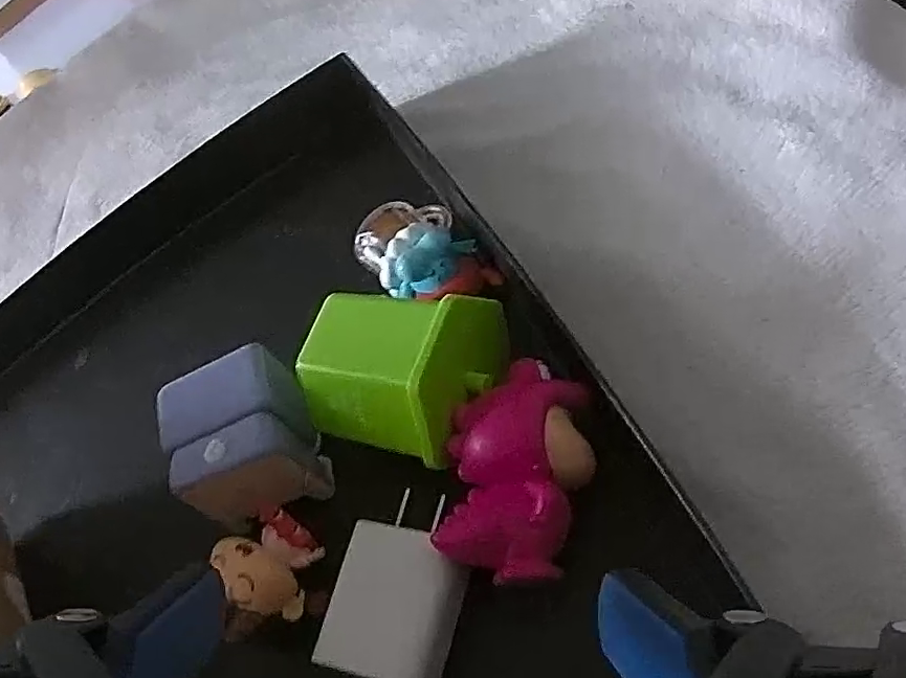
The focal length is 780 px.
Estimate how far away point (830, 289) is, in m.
0.220
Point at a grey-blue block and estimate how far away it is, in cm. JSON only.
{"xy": [231, 433], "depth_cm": 24.9}
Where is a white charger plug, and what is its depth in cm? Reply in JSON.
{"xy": [389, 622], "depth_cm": 22.3}
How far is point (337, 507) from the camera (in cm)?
26.8
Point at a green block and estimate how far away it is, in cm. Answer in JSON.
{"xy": [404, 370], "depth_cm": 22.4}
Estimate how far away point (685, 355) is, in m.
0.236
